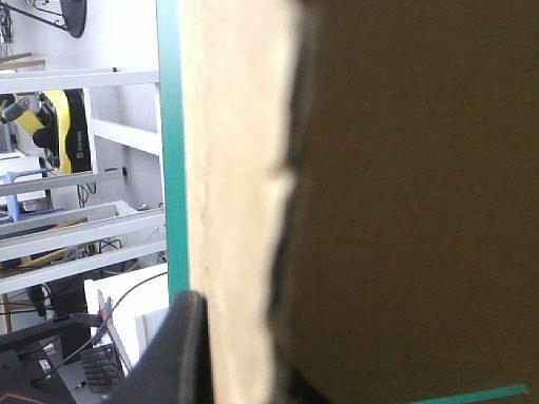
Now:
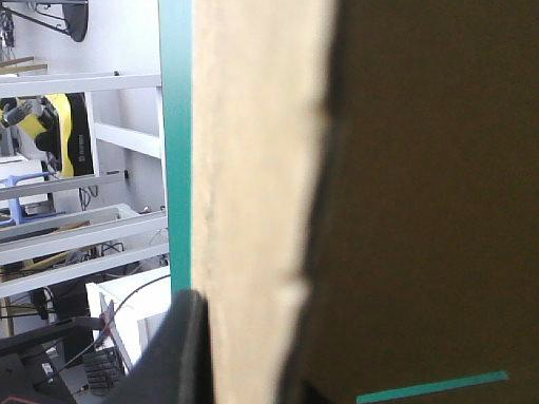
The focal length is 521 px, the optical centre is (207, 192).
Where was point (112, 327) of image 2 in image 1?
[109, 324]
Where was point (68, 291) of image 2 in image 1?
[65, 288]
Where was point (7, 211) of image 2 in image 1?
[5, 208]
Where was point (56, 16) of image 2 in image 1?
[54, 12]
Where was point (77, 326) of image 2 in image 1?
[75, 323]
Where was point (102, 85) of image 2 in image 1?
[101, 82]
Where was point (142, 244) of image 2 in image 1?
[141, 241]
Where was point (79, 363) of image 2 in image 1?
[77, 360]
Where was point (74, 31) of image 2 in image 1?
[72, 26]
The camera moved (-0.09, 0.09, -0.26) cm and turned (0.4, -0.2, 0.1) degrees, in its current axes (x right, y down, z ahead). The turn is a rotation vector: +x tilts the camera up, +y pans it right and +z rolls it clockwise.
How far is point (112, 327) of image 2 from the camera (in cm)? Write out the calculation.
Same point in image 1: (109, 324)
Lens distortion: small
Corrected for the turn = (109, 324) rotated by (-0.4, 0.2, -0.1) degrees = (111, 328)
Disparity in x = 111 - 112 = -1 px, too small to triangulate
Estimated depth ≈ 170.6 cm
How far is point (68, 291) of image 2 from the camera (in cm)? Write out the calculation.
Same point in image 1: (65, 288)
Lens distortion: small
Corrected for the turn = (65, 288) rotated by (-0.4, 0.2, -0.1) degrees = (67, 292)
Disparity in x = 67 - 68 = -1 px, too small to triangulate
Estimated depth ≈ 228.3 cm
